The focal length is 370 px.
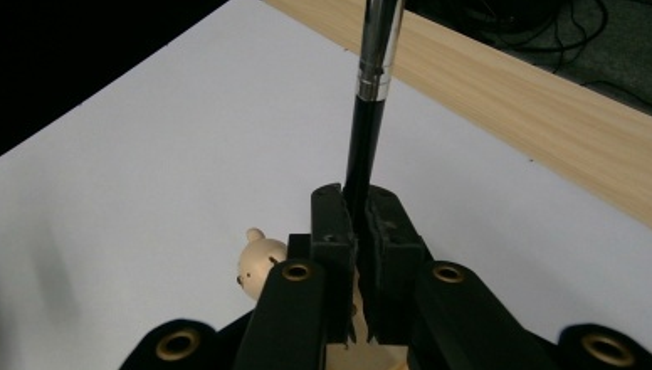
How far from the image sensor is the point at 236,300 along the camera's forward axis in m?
0.248

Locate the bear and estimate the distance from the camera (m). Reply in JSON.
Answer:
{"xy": [257, 266], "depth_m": 0.147}

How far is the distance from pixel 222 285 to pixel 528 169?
0.230 m

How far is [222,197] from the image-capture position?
11.71 inches

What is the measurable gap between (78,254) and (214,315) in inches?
5.91

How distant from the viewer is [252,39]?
0.402 m

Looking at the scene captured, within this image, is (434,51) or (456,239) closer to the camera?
(456,239)

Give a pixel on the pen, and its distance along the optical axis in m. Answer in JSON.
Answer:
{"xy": [370, 111], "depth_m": 0.082}

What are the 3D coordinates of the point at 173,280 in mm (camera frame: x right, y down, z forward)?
(-114, 71, 268)

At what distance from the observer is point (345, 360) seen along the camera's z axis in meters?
0.205

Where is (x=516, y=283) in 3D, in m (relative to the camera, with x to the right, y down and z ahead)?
(0.113, 0.059, 0.220)

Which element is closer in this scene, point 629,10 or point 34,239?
point 34,239

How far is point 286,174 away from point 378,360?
15.3 cm

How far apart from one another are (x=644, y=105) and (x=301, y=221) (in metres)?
1.359

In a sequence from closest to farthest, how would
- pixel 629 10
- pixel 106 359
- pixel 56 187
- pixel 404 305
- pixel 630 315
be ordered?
pixel 404 305, pixel 630 315, pixel 106 359, pixel 56 187, pixel 629 10

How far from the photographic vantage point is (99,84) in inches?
19.28

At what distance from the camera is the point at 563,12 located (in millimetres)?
1421

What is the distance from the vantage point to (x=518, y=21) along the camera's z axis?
1360mm

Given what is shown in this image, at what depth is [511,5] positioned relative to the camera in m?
1.319
